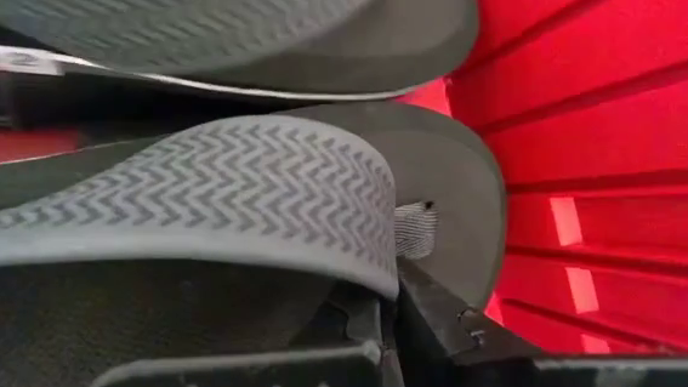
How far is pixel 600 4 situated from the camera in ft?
0.437

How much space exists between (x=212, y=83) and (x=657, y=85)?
137mm

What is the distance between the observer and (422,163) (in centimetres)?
14.0

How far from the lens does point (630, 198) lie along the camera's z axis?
0.142m

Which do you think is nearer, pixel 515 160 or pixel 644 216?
pixel 644 216

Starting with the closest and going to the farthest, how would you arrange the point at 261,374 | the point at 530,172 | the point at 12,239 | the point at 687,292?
1. the point at 261,374
2. the point at 12,239
3. the point at 687,292
4. the point at 530,172

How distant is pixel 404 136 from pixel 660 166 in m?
0.087

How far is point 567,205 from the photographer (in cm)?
16.7

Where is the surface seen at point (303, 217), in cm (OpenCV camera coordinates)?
(-0.9, 0.5, 8.5)

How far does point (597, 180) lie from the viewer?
0.151 m

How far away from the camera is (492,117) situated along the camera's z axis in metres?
0.193

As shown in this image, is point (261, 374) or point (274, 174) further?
point (274, 174)

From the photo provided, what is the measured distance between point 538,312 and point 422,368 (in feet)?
0.493

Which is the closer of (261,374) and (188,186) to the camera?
(261,374)

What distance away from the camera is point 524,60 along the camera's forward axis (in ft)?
0.548

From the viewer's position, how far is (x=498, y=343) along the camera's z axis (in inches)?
2.37

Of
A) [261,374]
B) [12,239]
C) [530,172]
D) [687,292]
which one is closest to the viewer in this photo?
[261,374]

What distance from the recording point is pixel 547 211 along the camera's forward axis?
0.576 feet

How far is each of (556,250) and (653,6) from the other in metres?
0.101

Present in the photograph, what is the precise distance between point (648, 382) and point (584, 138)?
0.139m

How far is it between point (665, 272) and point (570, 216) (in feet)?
0.131

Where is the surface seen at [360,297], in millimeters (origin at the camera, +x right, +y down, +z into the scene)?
(3, 21, 77)

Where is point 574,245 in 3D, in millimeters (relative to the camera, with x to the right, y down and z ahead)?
(100, 23, 168)
